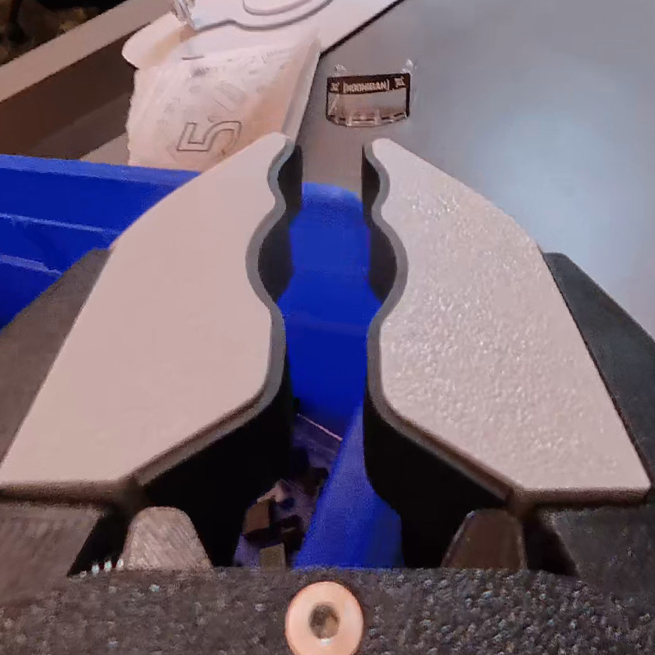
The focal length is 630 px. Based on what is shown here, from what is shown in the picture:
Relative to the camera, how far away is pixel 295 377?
227 mm

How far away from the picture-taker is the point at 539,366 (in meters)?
0.08

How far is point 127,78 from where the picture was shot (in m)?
0.42

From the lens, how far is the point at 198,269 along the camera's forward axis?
9.0cm

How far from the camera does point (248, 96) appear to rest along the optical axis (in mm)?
353
